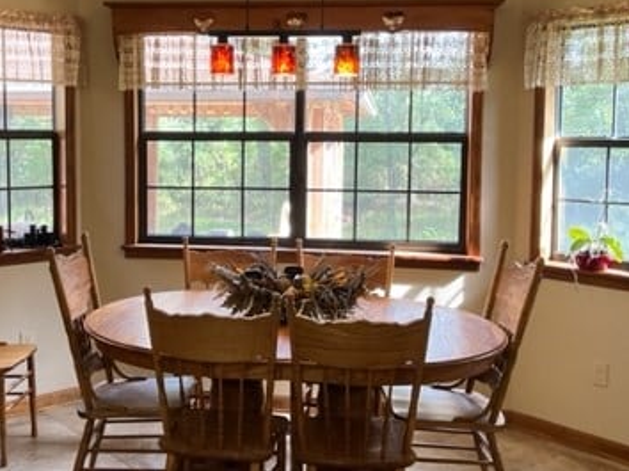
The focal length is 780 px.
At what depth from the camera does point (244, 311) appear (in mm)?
2934

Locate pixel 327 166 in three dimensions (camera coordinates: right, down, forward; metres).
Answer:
(0.07, -0.39, 4.36)

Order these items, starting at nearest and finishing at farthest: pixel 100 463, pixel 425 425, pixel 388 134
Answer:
pixel 425 425 → pixel 100 463 → pixel 388 134

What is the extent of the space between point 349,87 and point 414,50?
1.27 ft

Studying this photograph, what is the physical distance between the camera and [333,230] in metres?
4.41

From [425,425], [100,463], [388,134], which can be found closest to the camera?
[425,425]

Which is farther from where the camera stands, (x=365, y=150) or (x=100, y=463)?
(x=365, y=150)

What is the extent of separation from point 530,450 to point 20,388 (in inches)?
103

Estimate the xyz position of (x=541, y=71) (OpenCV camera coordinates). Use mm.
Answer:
(1112, -814, 3988)

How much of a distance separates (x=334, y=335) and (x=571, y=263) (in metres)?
1.98

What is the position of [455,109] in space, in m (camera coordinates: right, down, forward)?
(0.75, -0.68, 4.27)

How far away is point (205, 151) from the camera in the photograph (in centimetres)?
435

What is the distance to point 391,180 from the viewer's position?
172 inches

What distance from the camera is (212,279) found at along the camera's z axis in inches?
146

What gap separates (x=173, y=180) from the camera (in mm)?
4371

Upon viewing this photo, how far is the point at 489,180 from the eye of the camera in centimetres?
424

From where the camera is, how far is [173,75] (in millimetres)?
4137

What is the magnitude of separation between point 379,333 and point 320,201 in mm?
2031

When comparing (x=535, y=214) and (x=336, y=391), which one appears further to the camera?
(x=535, y=214)

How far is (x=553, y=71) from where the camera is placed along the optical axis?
3950mm

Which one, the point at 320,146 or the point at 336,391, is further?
the point at 320,146

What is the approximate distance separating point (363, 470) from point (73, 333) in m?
1.23

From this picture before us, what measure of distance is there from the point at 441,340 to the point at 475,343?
12 centimetres
